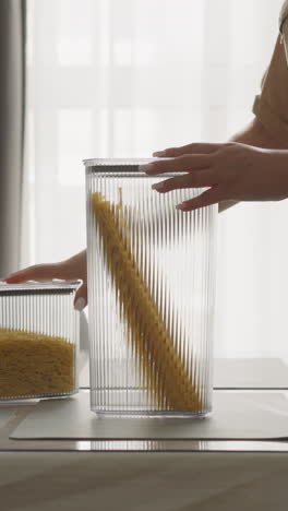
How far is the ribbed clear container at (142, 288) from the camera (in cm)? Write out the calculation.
Opposite edges: (144, 160), (144, 415)
Physical span ≈ 26.7 cm
Span in the image = 415 - 160 = 255 px
Focal length ≈ 1200 px
Depth = focal length × physical span / span in the image = 1200 × 26.7 / 255 = 125.6 cm
